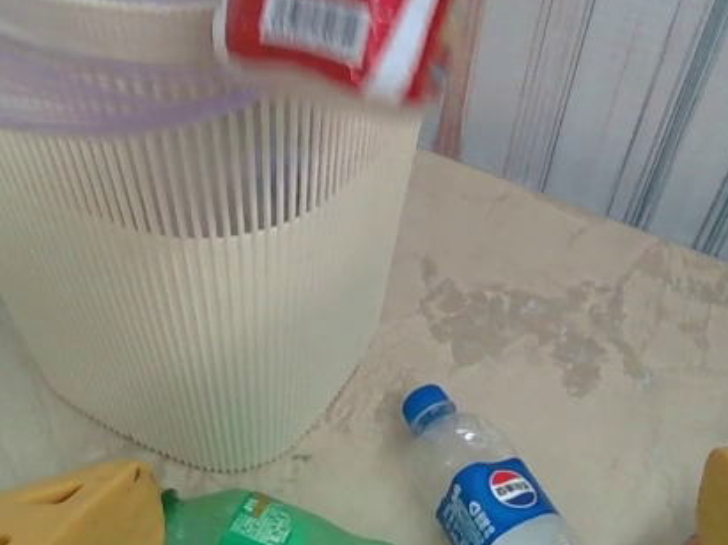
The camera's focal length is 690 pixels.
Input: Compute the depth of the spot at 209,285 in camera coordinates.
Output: The spot at 209,285 sits about 31.0 cm away.
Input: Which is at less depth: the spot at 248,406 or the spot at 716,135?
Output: The nearer one is the spot at 248,406.
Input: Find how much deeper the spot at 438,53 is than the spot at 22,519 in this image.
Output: Just about 8.7 cm.
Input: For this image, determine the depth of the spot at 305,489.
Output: Roughly 42.9 cm.
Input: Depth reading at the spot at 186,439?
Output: The depth is 41.2 cm.
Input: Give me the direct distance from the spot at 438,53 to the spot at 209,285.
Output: Around 17.9 cm, point to point.
